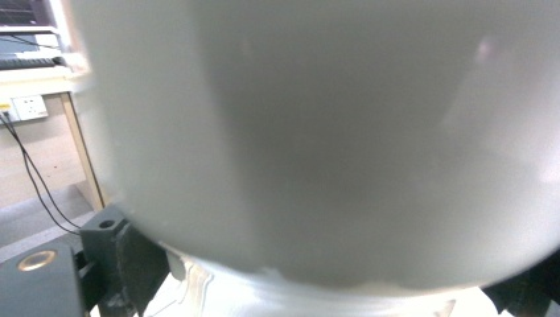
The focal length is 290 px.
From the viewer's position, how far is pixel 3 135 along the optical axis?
3.504 feet

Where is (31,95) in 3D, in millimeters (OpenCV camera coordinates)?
(-939, -238, 1072)

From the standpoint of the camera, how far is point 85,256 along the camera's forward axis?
0.235 ft

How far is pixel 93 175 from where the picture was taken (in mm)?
1381

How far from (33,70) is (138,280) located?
1.49 m

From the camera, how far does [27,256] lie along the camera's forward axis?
6.5 cm

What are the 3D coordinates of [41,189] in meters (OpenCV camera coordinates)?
(-1.043, 0.134, 1.242)

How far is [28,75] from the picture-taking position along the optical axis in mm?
1096

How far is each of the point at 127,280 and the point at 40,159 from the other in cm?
148.0

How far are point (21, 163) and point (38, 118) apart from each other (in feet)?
0.66

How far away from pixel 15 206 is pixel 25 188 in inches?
3.57

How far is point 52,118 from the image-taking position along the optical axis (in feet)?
3.81

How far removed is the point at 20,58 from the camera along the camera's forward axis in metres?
1.20

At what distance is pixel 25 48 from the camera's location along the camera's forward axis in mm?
1298

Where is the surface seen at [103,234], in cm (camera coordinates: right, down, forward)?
(-4.3, 1.8, 6.9)

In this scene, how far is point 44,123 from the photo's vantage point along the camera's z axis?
1.15m
